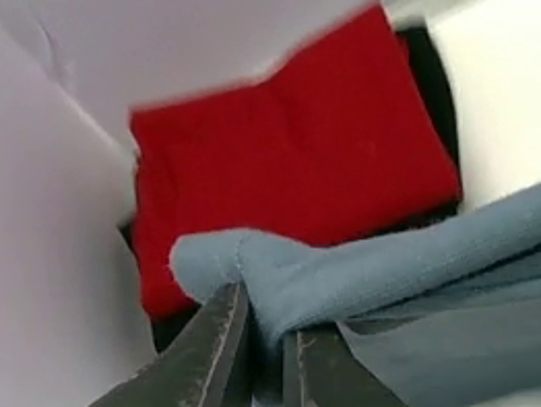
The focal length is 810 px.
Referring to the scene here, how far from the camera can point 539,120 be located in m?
0.652

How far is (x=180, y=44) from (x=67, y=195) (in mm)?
191

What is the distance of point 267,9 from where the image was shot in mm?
796

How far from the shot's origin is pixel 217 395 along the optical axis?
0.095 m

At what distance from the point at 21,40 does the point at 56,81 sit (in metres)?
0.059

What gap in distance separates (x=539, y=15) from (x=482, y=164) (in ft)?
0.523

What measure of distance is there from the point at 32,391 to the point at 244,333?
1.658 feet

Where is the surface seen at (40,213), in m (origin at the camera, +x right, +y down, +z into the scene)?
(-0.196, 0.009, 0.695)

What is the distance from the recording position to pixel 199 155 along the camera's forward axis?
0.709 metres

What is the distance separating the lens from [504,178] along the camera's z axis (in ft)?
2.100

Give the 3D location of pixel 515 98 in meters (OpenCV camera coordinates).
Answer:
(0.207, -0.089, 0.675)

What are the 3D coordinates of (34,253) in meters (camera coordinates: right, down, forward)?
(-0.192, 0.040, 0.663)

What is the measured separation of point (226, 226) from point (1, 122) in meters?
0.221

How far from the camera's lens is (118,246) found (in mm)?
795

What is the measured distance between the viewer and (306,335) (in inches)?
4.57

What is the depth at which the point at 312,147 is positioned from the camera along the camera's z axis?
64.5cm

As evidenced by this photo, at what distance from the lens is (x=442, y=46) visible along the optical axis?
2.448 ft

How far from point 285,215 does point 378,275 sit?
468mm
